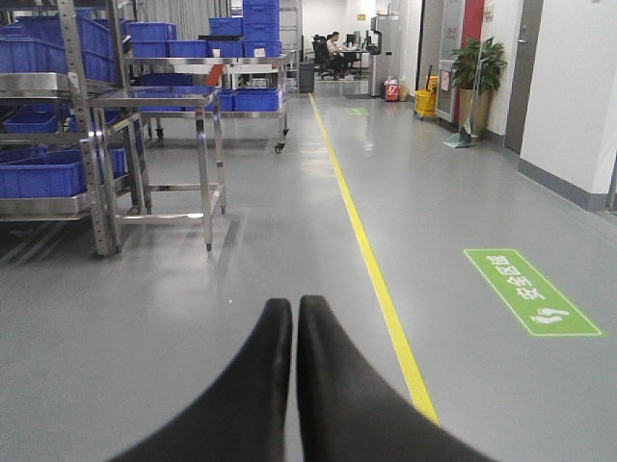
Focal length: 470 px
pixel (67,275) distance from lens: 7.2 feet
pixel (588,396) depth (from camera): 4.7 feet
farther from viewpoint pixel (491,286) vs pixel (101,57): pixel (101,57)
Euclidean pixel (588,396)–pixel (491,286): 2.2 feet
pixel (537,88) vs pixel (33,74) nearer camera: pixel (33,74)
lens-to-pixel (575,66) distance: 10.2 feet
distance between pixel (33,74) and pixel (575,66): 10.2 feet
